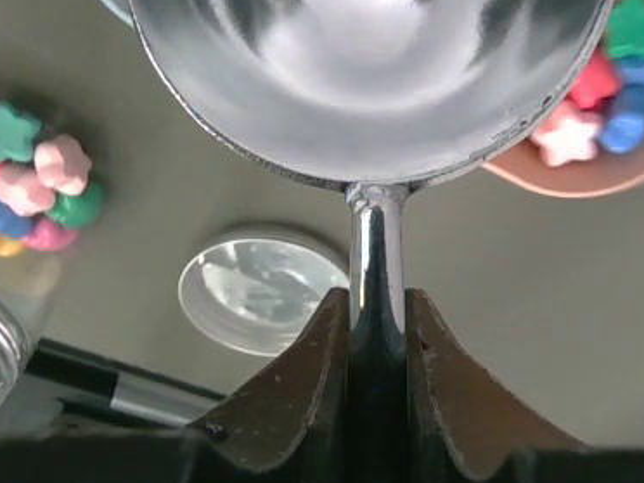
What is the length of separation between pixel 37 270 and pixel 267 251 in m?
0.097

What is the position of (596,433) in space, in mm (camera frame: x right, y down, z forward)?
(176, 124, 424)

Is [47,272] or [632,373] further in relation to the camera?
[632,373]

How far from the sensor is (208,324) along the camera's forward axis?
36.0 cm

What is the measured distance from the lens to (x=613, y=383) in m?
0.385

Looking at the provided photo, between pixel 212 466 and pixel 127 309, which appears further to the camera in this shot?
pixel 127 309

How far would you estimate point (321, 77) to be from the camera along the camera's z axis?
0.104 metres

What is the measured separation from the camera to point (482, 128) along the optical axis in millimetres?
107

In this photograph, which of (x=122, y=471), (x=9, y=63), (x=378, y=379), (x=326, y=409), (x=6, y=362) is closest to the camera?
(x=122, y=471)

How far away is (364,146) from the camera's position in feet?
0.356

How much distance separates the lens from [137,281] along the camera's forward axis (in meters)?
0.354

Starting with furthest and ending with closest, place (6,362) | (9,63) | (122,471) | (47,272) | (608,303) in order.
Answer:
(608,303) > (47,272) > (9,63) > (6,362) > (122,471)

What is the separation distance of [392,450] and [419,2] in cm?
6.6

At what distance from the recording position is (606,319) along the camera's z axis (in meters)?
0.345

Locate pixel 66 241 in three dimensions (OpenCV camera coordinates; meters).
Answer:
(-0.113, 0.000, 0.316)

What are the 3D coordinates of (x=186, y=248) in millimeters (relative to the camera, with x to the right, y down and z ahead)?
(-64, 3, 333)

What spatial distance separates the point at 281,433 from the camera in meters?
0.076

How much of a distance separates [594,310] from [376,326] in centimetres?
26.7

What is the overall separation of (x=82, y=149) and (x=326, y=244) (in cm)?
11.3

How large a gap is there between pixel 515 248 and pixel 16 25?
0.740 ft

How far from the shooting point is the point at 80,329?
387 millimetres

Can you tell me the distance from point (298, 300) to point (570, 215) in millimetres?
139

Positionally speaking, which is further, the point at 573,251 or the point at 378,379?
the point at 573,251
